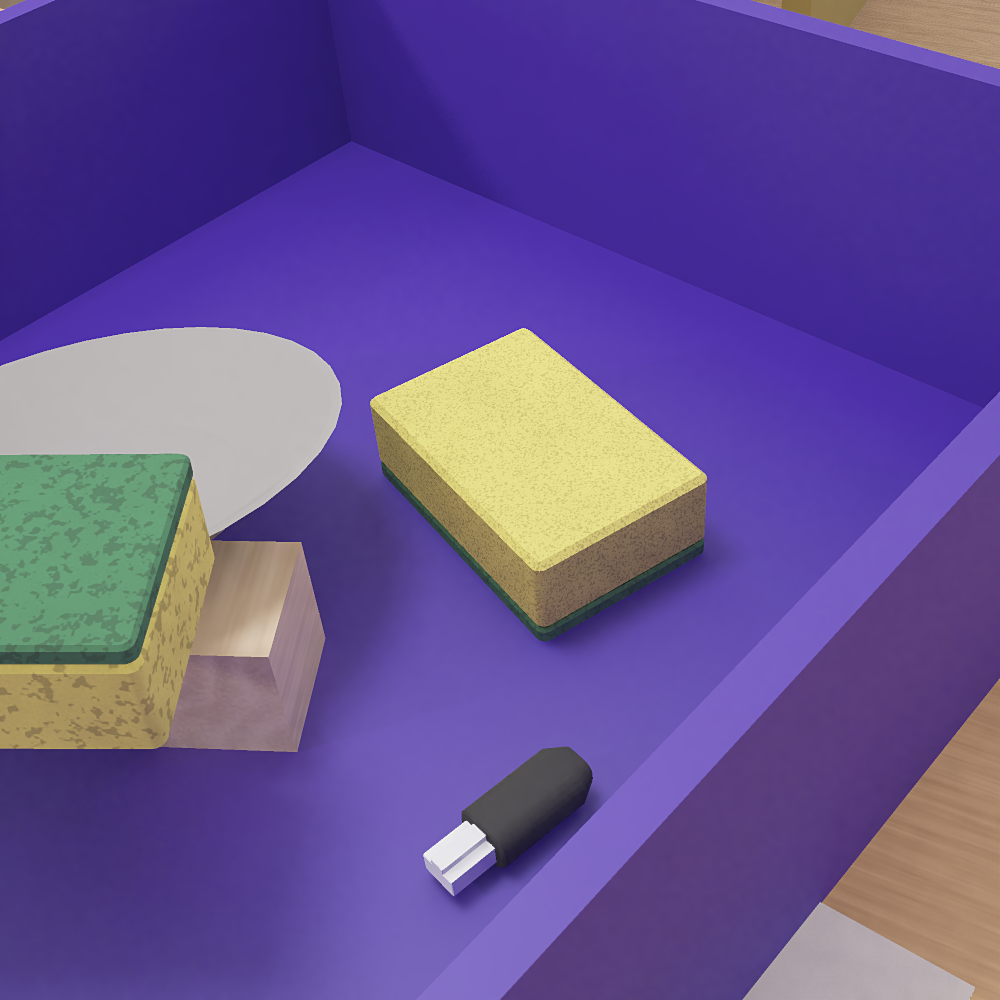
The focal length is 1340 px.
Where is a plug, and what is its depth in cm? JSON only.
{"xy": [511, 817], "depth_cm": 35.1}
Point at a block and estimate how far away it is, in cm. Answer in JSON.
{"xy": [251, 652], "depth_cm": 36.1}
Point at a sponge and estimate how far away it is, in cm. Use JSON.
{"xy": [540, 481], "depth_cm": 41.4}
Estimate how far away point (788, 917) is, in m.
0.33
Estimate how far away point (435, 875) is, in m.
0.35
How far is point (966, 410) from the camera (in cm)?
47.4
